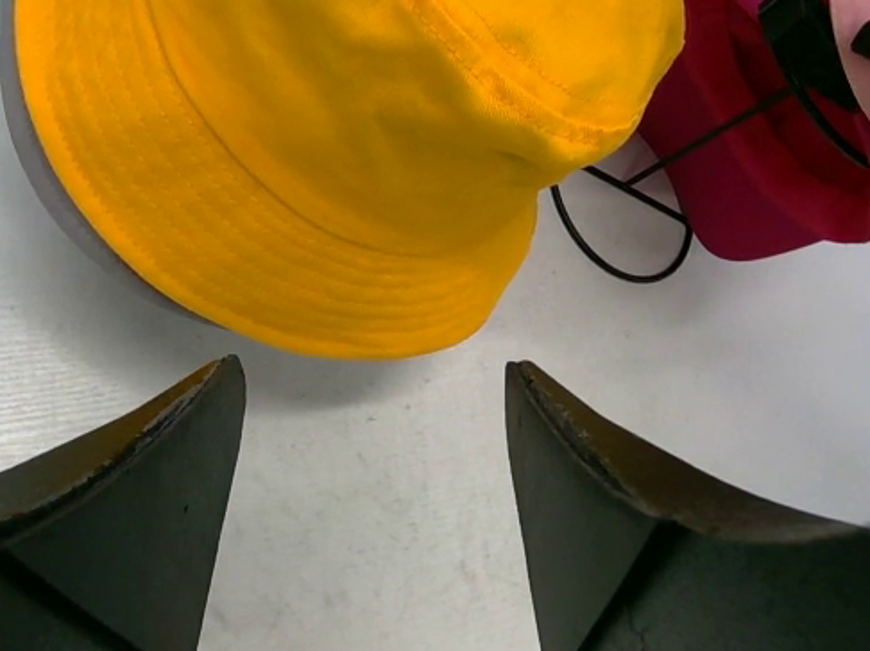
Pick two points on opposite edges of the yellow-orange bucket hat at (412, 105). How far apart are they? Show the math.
Actual size ≈ 18.3 cm
Edge pixels: (25, 105), (643, 105)
Apparent size = 643 - 25 = 618 px
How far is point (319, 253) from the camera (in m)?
0.232
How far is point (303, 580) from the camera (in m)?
0.338
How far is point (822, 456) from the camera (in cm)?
55.8
